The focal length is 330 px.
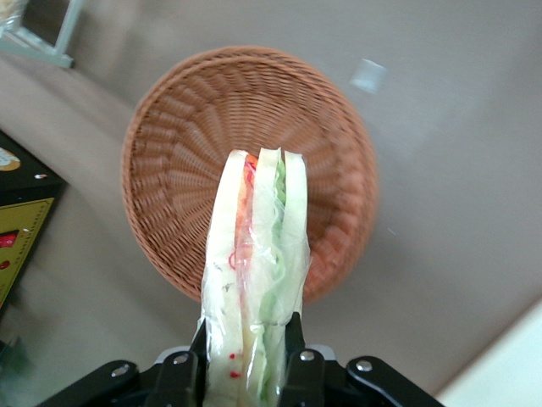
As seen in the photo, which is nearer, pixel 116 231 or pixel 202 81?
pixel 202 81

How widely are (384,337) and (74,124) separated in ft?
1.610

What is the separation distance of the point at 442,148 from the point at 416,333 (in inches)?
8.59

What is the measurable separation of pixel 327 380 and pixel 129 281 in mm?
432

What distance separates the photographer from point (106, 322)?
498 millimetres

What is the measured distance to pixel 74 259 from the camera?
19.25 inches

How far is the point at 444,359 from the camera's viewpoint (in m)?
0.390

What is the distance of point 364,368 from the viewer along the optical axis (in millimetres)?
104

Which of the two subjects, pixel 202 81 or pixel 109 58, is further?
pixel 109 58

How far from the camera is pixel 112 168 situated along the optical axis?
0.444 meters

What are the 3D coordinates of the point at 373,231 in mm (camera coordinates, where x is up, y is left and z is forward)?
(-27, -117, 381)

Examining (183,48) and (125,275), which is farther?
(125,275)

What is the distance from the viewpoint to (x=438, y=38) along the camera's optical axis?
33.0 centimetres

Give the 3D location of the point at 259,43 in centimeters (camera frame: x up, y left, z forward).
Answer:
(18.6, 1.6, 37.1)

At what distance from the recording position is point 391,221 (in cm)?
37.4

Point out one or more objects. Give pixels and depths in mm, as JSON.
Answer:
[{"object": "basket", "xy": [169, 161], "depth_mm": 404}, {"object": "sandwich", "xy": [254, 288], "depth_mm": 138}]

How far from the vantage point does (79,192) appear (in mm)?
464

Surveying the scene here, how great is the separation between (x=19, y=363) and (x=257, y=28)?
656 mm
